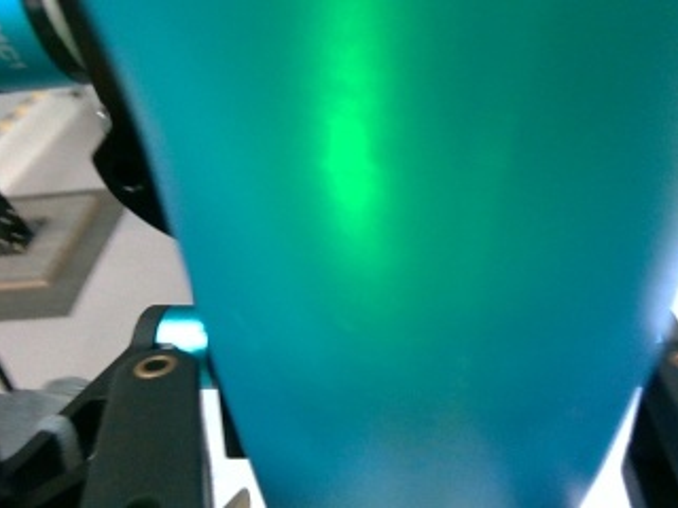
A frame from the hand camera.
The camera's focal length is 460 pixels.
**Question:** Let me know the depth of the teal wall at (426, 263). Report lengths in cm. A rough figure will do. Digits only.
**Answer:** 4

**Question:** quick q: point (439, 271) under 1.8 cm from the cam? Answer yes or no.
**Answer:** No.

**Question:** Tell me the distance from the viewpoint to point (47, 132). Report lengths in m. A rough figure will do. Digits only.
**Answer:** 2.24

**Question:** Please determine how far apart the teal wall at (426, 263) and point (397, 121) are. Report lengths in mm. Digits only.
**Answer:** 14

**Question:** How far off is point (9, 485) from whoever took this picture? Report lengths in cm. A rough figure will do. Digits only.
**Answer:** 6

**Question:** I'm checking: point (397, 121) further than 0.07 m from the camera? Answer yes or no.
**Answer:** No.

